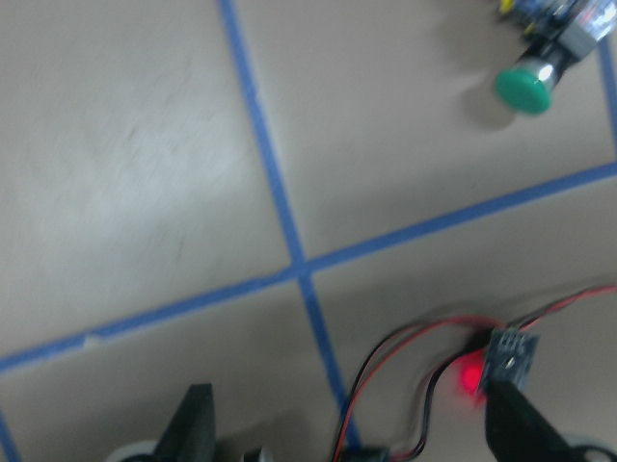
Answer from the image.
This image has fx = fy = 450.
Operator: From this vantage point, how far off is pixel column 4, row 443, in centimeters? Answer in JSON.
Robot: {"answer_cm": 32.0}
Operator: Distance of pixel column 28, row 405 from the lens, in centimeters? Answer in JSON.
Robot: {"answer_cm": 31.8}
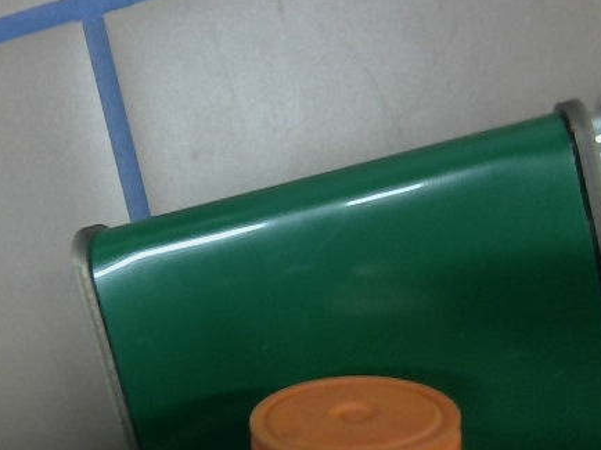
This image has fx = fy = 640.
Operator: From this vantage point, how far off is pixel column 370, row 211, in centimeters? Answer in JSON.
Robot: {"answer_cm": 19.0}
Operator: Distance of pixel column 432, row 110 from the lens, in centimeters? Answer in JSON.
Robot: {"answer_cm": 25.2}
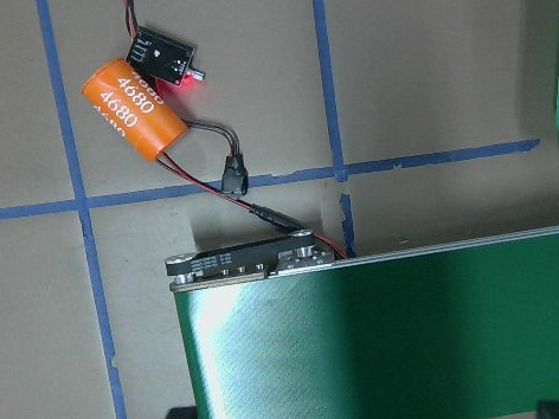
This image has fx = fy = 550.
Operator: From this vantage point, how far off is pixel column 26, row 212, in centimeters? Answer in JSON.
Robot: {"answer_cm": 52.3}
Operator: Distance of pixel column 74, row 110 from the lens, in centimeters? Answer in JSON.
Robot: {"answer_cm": 51.0}
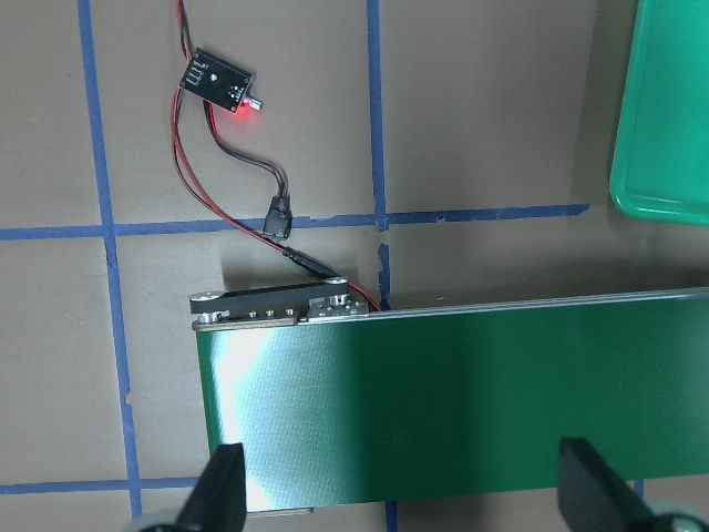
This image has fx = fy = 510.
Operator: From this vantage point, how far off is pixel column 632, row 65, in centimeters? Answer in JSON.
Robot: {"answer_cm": 41.9}
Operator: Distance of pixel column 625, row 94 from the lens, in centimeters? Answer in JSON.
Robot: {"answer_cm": 42.4}
